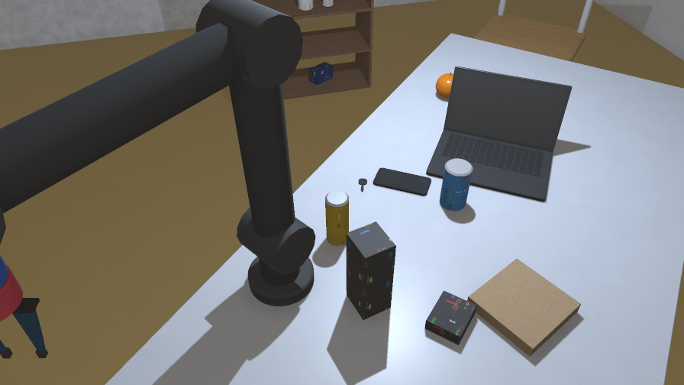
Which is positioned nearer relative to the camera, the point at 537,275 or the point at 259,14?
the point at 259,14

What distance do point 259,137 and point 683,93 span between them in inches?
60.30

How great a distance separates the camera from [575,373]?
1.009m

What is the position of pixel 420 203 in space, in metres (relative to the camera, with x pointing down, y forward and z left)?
(0.028, 1.359, -0.199)

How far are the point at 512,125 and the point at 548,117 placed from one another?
0.096 m

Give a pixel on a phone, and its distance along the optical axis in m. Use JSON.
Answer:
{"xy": [402, 181], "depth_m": 1.411}

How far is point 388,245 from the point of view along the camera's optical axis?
3.261 ft

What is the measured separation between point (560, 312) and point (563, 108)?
1.985ft

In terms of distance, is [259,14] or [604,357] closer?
[259,14]

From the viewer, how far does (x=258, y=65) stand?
0.754 meters

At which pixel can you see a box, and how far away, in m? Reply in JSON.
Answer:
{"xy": [450, 317], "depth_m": 1.069}

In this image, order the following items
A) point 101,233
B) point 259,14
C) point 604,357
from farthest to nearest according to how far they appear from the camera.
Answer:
1. point 101,233
2. point 604,357
3. point 259,14

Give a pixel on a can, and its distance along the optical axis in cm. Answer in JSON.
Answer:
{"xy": [337, 217], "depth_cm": 118.5}

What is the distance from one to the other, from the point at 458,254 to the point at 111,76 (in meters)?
0.841

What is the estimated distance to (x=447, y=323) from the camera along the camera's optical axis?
105.8 cm

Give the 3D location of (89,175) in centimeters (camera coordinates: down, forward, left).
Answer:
(-7.9, 245.3, 115.6)

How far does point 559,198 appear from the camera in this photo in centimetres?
136.9

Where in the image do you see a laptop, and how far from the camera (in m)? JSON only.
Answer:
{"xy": [502, 131], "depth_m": 1.514}

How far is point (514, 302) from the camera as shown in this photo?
1.096 m

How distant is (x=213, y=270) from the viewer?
2.030 metres

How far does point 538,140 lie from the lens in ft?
4.888
